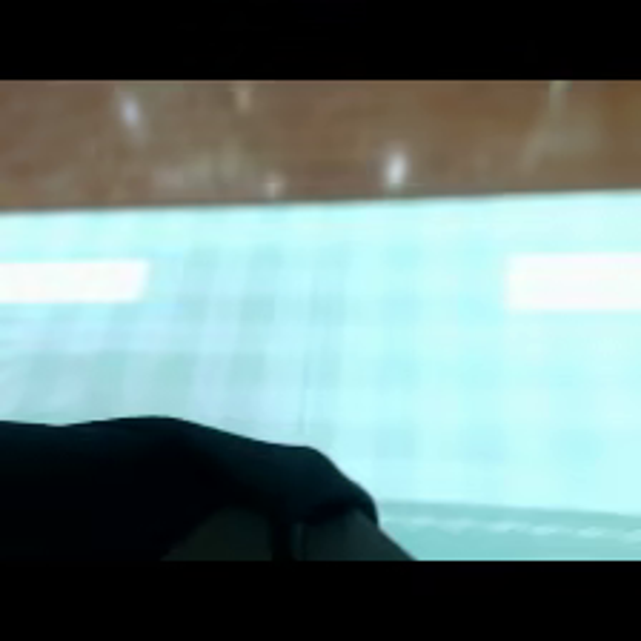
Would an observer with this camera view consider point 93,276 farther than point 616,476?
Yes

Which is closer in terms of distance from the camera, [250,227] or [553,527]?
[553,527]

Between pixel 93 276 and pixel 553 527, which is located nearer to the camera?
pixel 553 527

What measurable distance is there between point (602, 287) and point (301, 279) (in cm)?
32.1

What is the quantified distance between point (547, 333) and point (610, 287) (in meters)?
0.09

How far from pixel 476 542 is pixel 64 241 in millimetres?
612

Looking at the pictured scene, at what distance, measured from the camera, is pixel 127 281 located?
79.7cm

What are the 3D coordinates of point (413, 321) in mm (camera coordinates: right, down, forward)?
(146, -37, 707)

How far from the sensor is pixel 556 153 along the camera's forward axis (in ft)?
2.46

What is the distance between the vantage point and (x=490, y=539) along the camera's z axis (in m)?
0.57

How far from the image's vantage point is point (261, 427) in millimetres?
666

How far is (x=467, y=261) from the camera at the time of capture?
2.417 feet

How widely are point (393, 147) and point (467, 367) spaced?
285 mm

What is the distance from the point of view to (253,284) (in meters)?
0.77

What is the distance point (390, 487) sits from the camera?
2.008ft

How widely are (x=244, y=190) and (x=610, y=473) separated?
1.718ft

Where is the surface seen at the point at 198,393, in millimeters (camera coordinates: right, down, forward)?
(-85, 40, 699)

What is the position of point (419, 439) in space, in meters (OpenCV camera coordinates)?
(0.136, 0.080, 0.634)

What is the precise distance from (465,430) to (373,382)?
0.10 meters

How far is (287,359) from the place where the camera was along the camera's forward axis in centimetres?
70.6

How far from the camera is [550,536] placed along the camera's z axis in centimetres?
56.7
